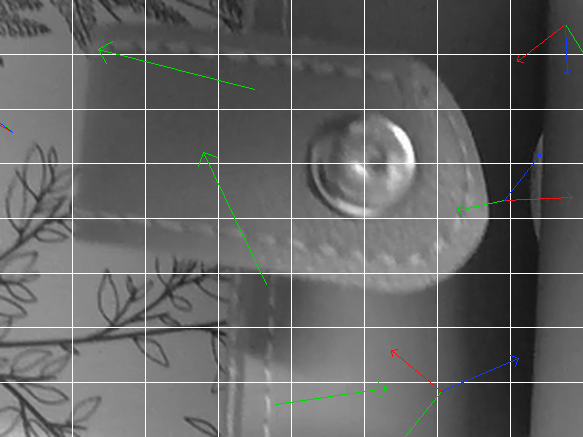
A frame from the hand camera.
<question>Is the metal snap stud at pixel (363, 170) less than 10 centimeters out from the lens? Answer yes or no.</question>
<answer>yes</answer>
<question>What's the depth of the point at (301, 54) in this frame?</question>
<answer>The camera is 7.0 centimeters from the point at (301, 54).</answer>
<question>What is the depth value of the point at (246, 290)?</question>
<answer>It's about 8.0 centimeters away.</answer>
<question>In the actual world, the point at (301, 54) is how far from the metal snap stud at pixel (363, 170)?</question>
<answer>Somewhere around 1.2 centimeters.</answer>
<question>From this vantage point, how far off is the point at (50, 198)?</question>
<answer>I'd estimate 10.2 centimeters.</answer>
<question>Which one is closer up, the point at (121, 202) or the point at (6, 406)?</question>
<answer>The closer one is the point at (121, 202).</answer>
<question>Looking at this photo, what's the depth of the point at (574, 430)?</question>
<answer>8.1 centimeters.</answer>
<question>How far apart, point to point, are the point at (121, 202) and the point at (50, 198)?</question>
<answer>Roughly 3.8 centimeters in a straight line.</answer>
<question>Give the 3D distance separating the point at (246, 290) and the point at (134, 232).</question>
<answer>They're about 1.7 centimeters apart.</answer>
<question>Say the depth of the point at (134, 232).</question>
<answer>Somewhere near 6.8 centimeters.</answer>
